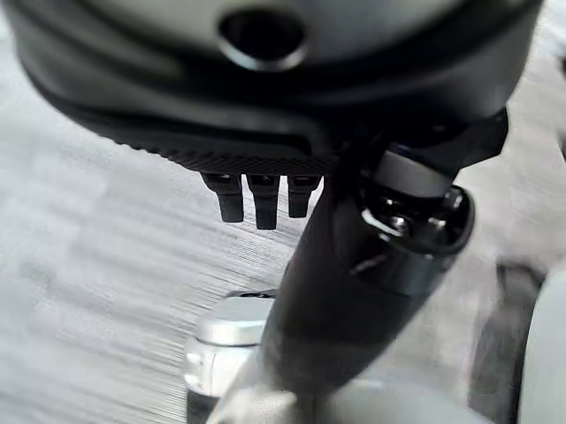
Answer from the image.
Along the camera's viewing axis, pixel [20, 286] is 53 cm out.
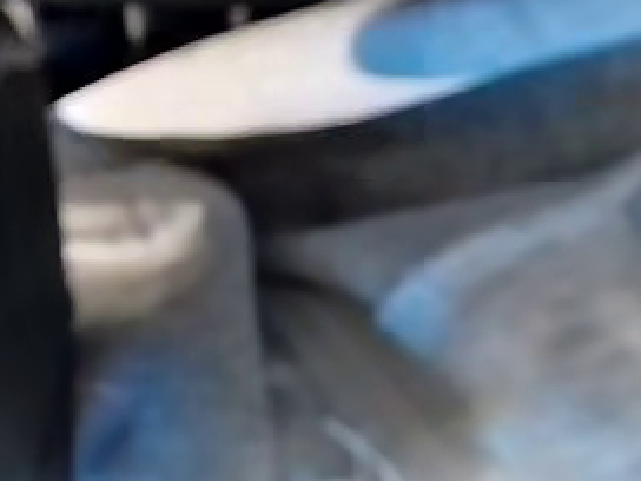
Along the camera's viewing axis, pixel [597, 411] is 9 cm out.
